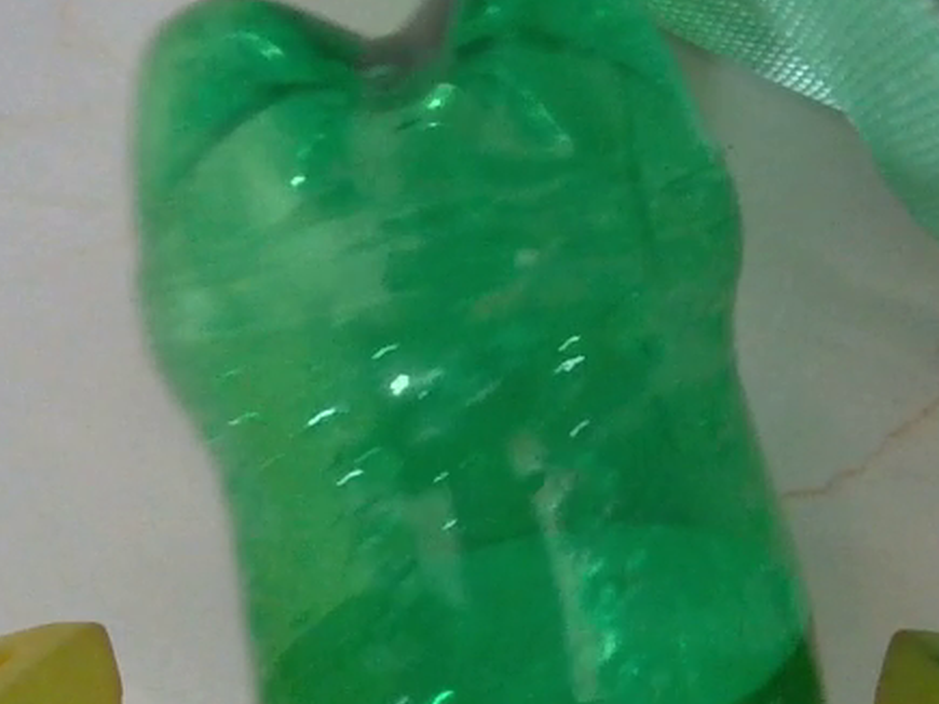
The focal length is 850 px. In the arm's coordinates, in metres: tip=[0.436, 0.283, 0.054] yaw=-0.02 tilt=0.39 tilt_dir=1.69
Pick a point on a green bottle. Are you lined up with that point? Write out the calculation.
Green bottle: pixel (441, 247)
Going straight down, the gripper lands at: (500, 668)
Gap right in the image ~ -0.005 m
Gap up in the image ~ 0.046 m
Image right, in the arm's axes = (cos(yaw), sin(yaw)) = (cos(-0.02), sin(-0.02)) = (1.000, -0.020)
Image up, in the arm's axes = (-sin(yaw), cos(yaw)) = (0.020, 1.000)
Move = gap right * image right + gap up * image up = -0.005 * (1.000, -0.020) + 0.046 * (0.020, 1.000) = (-0.004, 0.046) m
New position = tip + move = (0.436, 0.283) + (-0.004, 0.046) = (0.432, 0.329) m
Length of the move = sqrt((-0.004)**2 + 0.046**2) = 0.046 m
Lined up (within 0.02 m)? 0.046 >= 0.02, so no
